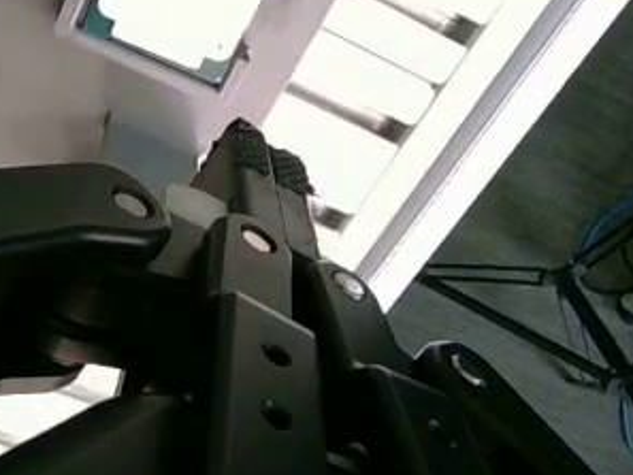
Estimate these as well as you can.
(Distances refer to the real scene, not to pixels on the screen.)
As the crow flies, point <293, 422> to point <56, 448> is 0.9 inches.
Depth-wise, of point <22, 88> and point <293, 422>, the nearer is point <293, 422>.
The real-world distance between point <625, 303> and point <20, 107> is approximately 50.7 inches.
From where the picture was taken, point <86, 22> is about 9.5 inches away.
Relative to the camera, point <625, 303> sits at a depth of 55.5 inches.
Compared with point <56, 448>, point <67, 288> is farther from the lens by 1.1 inches.
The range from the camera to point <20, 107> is 10.5 inches.
